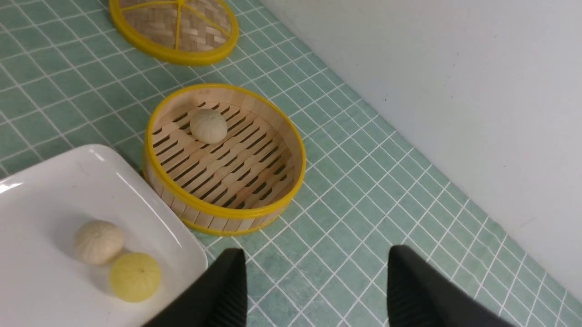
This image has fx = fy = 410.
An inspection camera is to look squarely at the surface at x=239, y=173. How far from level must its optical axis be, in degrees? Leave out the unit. 89
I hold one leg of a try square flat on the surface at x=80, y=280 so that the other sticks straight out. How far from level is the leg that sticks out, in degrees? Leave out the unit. 89
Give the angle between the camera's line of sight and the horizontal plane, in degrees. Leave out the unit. 47
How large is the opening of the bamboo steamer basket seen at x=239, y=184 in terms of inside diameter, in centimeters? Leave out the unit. 21.7
